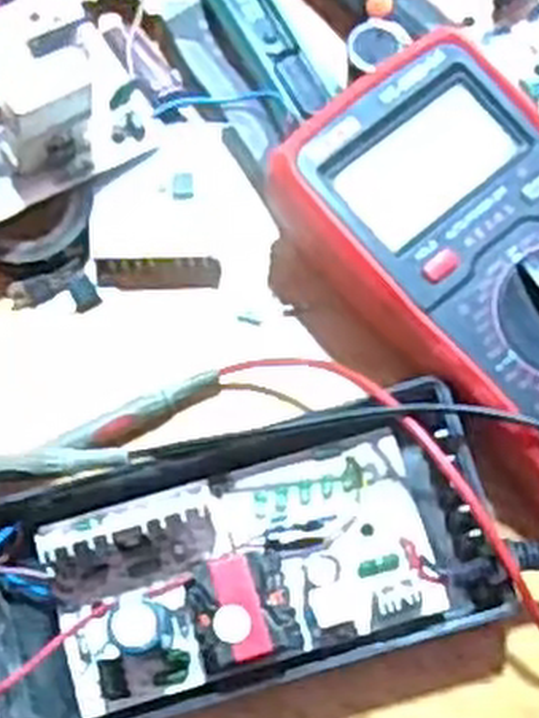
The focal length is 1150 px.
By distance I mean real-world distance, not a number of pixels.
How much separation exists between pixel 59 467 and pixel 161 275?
8.8 cm

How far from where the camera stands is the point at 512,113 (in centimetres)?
40.0

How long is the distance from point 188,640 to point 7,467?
0.278 ft

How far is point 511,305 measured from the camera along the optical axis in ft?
1.257

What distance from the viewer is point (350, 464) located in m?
0.397

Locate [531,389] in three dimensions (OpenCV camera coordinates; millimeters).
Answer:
(87, 10, 376)

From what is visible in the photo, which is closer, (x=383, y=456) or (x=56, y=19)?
(x=383, y=456)

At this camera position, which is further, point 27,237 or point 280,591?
point 27,237

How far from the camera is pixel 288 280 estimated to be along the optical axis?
0.430 m

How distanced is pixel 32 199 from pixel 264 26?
0.387ft

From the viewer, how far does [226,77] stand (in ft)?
1.479

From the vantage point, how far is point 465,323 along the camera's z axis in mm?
380

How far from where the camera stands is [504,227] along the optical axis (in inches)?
15.30

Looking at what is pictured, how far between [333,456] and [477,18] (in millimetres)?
193

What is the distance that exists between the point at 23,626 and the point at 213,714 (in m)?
0.072

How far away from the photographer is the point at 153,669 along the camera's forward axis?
378 millimetres

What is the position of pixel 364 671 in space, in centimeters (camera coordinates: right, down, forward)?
(3.2, 10.6, 38.4)

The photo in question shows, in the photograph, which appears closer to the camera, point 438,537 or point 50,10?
point 438,537

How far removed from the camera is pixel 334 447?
40.1 centimetres

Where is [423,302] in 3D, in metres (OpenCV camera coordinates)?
(0.052, -0.019, 0.382)

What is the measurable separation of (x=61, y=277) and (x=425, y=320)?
0.463ft
